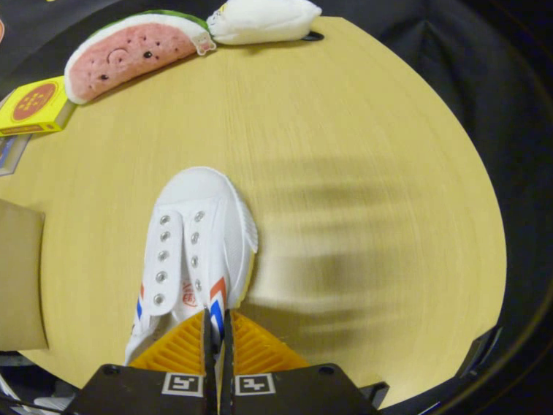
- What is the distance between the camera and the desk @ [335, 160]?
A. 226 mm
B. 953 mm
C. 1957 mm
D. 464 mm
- A.
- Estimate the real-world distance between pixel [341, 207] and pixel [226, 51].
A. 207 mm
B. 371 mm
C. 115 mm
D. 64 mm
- B.
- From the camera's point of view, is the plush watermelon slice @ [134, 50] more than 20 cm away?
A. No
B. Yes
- B.
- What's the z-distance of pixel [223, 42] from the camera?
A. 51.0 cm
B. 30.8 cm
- B.
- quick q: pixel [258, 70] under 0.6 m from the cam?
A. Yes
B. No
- A.
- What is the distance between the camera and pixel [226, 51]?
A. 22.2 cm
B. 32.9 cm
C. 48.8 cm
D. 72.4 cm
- B.
